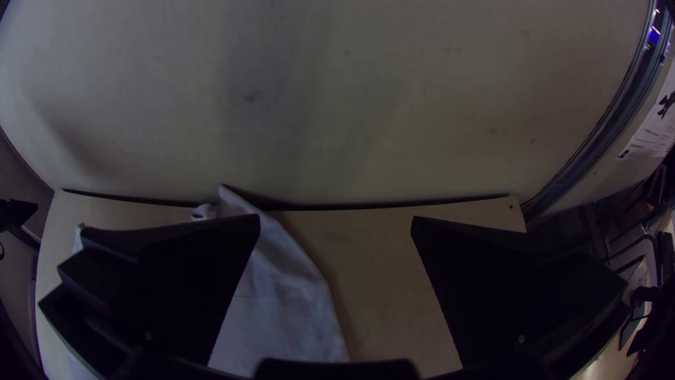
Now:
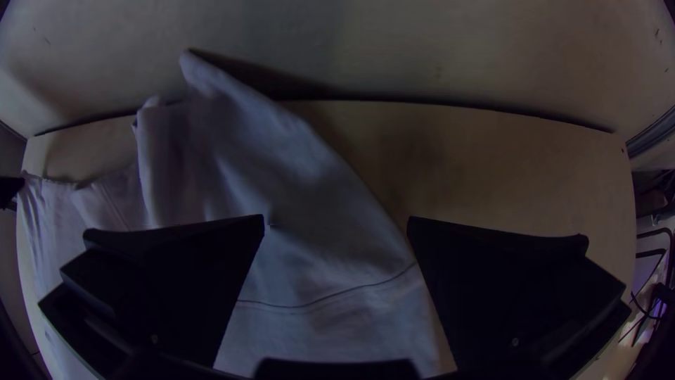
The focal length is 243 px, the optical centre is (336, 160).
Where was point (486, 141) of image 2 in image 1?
[363, 225]
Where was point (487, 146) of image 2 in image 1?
[363, 227]
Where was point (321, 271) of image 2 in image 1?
[283, 281]
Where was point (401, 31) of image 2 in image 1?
[313, 183]
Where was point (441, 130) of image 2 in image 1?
[338, 222]
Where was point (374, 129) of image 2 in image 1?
[306, 223]
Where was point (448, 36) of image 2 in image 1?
[334, 183]
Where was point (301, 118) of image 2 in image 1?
[276, 219]
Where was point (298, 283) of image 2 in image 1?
[274, 287]
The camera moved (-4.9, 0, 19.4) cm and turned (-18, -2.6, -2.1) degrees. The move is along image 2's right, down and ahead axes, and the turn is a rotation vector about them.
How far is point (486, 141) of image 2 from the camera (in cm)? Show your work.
In image 1: (363, 225)
Lens distortion: too large to triangulate
Estimated depth ≈ 13.8 cm
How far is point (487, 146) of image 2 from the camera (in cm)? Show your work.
In image 1: (363, 227)
Lens distortion: too large to triangulate
Estimated depth ≈ 13.7 cm
